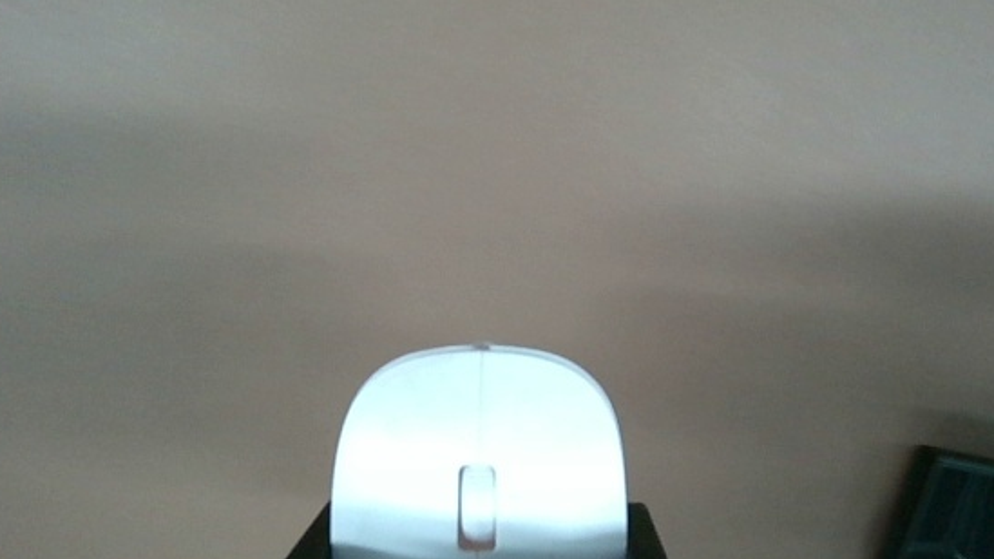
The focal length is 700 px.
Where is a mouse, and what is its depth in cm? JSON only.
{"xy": [480, 494], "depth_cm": 13.1}
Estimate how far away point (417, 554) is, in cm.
13.1
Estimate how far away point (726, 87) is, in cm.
30.6
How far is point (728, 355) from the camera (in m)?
0.33
